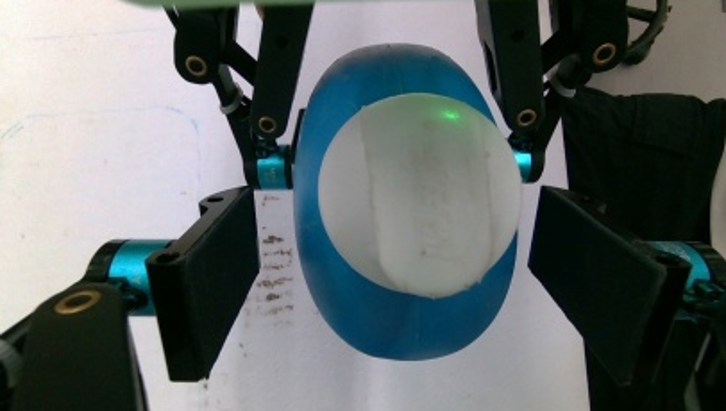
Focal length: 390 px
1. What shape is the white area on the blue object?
It is roughly circular.
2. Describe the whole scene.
A rounded blue object with a white face sits between the black and turquoise fingers of a gripper. Below it is a pale surface with some faint blue lines and brownish marks. Dark fabric lies on the right side.
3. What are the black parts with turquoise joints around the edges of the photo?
They are the fingers of a robotic gripper.
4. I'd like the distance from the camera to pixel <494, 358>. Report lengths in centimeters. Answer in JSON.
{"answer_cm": 29.7}
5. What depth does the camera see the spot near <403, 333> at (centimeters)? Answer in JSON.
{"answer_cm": 11.6}
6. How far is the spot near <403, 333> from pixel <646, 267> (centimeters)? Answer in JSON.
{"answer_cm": 6.6}
